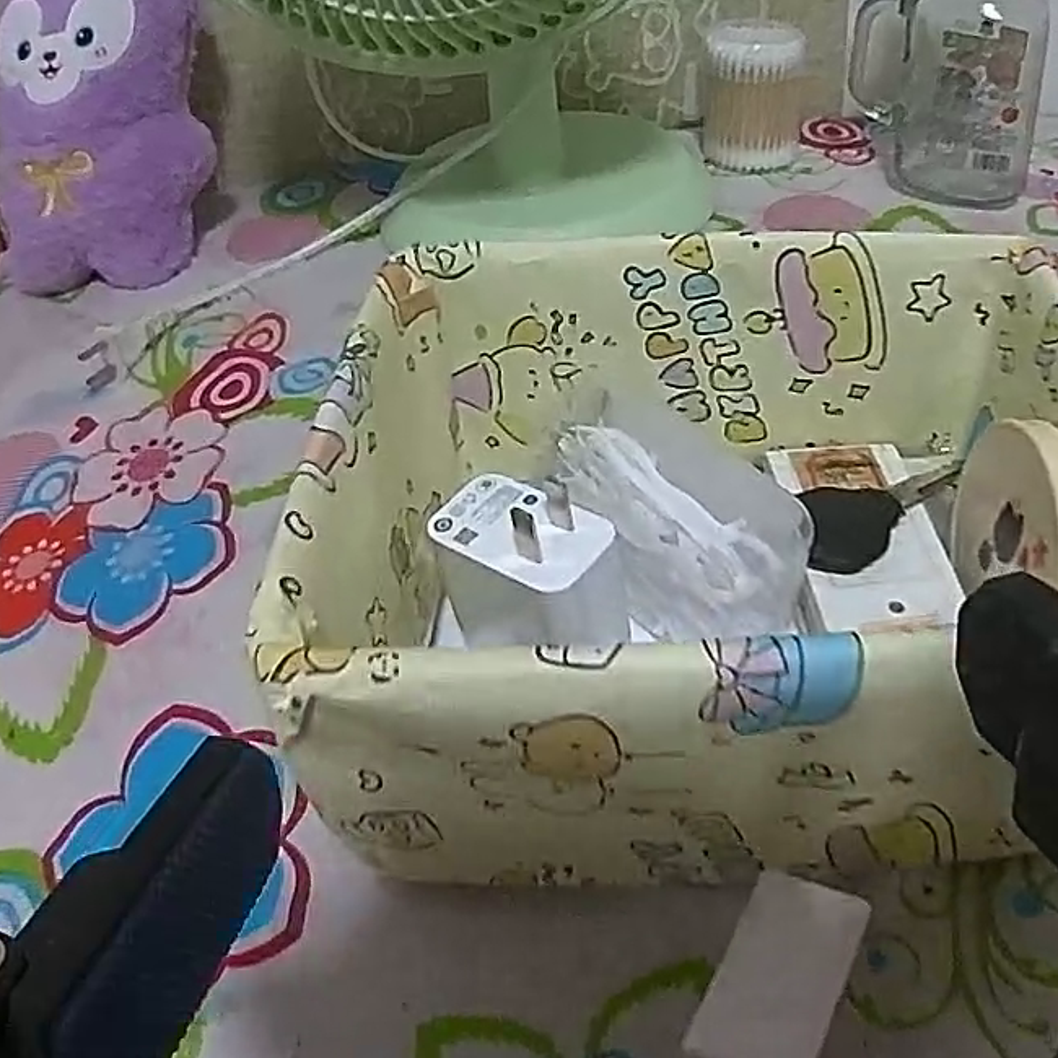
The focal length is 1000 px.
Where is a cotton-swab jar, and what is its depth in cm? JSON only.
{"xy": [754, 61], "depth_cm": 50.5}
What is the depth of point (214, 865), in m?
0.092
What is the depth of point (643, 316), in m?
0.295
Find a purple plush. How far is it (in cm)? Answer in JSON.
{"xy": [103, 163], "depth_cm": 43.6}
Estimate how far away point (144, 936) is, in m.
0.077
